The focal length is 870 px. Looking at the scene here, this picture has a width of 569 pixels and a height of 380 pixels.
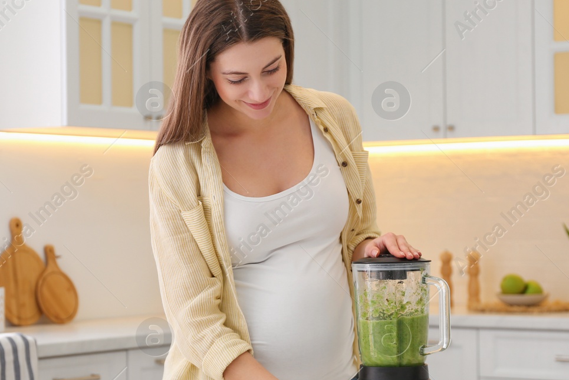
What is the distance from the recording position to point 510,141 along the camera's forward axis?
3.68 m

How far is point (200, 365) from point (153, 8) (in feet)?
6.88

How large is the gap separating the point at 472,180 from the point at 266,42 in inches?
100

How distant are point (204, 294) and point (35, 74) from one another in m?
1.90

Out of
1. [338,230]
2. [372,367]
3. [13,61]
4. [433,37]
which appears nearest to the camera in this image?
[372,367]

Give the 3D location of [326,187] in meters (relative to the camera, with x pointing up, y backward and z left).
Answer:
(0.00, -1.44, -0.07)

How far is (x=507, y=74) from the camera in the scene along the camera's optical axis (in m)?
3.45

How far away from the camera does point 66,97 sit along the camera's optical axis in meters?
2.88

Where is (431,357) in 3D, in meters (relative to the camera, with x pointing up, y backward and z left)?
(-0.61, -3.17, -0.54)

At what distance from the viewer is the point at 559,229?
3583mm

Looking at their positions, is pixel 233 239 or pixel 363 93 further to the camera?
pixel 363 93

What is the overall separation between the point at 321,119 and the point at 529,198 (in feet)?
7.77

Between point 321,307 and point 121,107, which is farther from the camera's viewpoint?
point 121,107

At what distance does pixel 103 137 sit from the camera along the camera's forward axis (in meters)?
3.40

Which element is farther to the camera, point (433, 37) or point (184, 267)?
point (433, 37)

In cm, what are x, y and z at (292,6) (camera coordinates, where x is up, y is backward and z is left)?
(76, -365, -3)

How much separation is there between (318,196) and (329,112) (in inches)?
7.1

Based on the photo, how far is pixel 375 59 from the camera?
12.2 ft

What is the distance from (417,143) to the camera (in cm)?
378

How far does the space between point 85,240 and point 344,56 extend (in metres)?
1.35

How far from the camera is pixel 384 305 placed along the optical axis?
1.26m

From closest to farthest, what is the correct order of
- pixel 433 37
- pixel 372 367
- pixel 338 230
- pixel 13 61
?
pixel 372 367, pixel 338 230, pixel 13 61, pixel 433 37

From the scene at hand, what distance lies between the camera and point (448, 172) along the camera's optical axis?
12.6 feet
